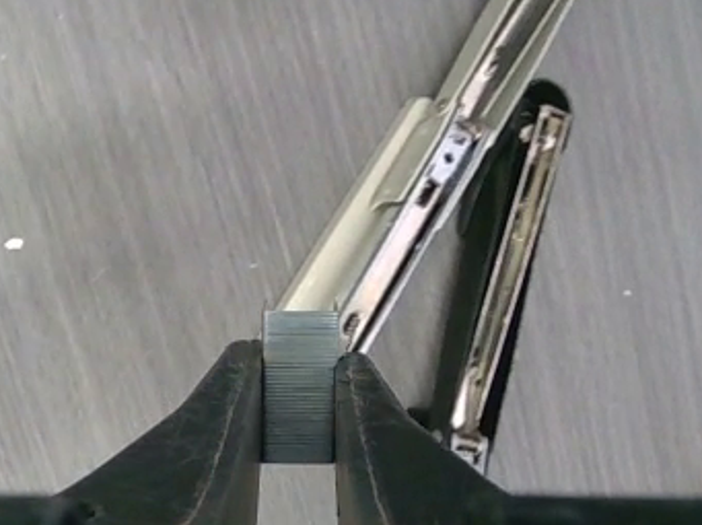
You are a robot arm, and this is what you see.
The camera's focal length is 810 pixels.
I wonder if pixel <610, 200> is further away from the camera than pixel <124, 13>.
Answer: yes
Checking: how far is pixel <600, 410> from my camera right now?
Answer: Pixel <600, 410> sits about 14.5 inches away.
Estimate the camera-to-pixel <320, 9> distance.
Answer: Its depth is about 11.9 inches.
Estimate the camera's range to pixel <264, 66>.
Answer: The depth is 11.7 inches.
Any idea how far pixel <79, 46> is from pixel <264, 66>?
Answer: Estimated: 2.6 inches.
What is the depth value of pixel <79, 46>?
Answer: I'd estimate 10.6 inches.
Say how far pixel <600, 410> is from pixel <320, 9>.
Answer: Looks like 8.4 inches.
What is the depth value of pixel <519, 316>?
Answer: Roughly 12.5 inches.
